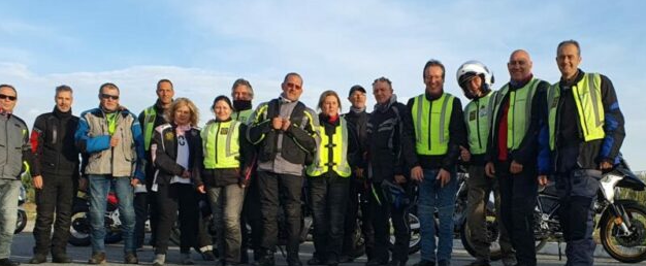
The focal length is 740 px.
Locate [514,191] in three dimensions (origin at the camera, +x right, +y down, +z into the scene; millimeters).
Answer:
(1606, 490, 6263)

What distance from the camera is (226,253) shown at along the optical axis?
23.0ft

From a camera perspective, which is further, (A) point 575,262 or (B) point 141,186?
(B) point 141,186

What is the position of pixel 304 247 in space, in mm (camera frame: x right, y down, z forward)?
(-241, 1530, 9868)

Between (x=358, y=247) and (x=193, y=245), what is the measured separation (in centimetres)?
184

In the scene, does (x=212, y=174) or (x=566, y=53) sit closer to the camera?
(x=566, y=53)

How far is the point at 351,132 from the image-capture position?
25.4ft

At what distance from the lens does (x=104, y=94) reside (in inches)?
295

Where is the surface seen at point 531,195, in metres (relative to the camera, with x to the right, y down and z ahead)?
(1.74, 0.52, 6.23)

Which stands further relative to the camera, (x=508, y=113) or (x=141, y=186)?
(x=141, y=186)

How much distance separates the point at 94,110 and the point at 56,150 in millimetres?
541

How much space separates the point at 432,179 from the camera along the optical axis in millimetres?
6866

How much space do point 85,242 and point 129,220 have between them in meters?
2.87

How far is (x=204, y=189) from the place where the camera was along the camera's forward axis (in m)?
7.25

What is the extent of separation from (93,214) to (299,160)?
2148mm

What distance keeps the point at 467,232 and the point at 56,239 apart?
167 inches

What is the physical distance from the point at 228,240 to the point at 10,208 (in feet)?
7.03

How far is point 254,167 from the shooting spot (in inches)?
286

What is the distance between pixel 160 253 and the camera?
285 inches

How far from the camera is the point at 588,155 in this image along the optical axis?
229 inches

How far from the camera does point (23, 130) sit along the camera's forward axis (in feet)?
23.7
